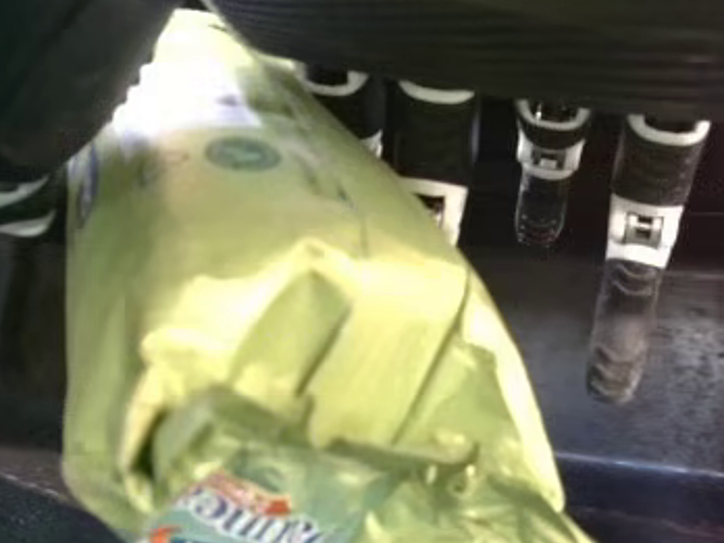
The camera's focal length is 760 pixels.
### How far is point <23, 539> from where the picture was taken?
A: 16 centimetres B: 24 centimetres
B

### Determine whether point <30, 271> or point <3, 523> is closer to the camera.
A: point <30, 271> B: point <3, 523>
B

### Let me know the depth of point <44, 406>.
A: 56 centimetres B: 33 centimetres C: 20 centimetres
B

### Could you estimate how far point <13, 421> is from the camera?
A: 32 centimetres B: 15 centimetres C: 68 centimetres
A

### need distance point <44, 406> to point <13, 421>
A: 3 centimetres B: 2 centimetres
B

